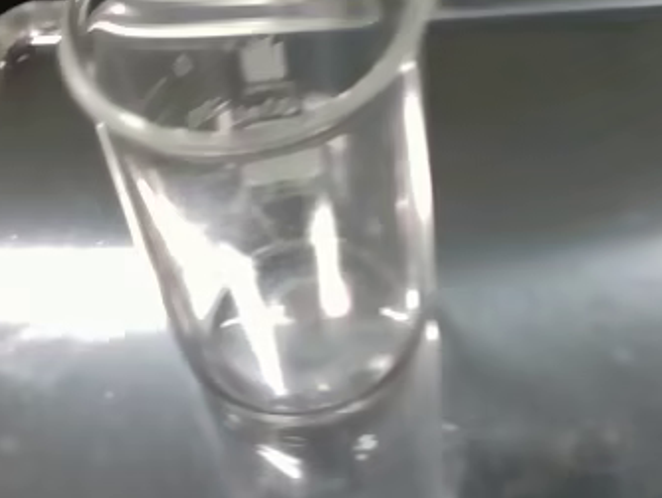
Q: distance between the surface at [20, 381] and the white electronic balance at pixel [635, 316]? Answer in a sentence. The distance from the surface at [20, 381] to the white electronic balance at pixel [635, 316] is 12 cm.
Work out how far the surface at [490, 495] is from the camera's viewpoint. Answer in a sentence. The camera is separated from the surface at [490, 495] by 21 cm.
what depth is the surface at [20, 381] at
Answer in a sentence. The camera is separated from the surface at [20, 381] by 24 cm.
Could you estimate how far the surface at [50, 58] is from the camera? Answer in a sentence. Seen from the camera, the surface at [50, 58] lies at a depth of 29 cm.
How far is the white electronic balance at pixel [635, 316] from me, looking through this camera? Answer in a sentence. The white electronic balance at pixel [635, 316] lies at roughly 23 cm from the camera.
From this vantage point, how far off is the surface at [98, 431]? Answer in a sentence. Relative to the camera, the surface at [98, 431] sits at a depth of 23 cm.
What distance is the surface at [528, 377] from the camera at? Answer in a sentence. Along the camera's viewing axis, the surface at [528, 377] is 22 cm out.
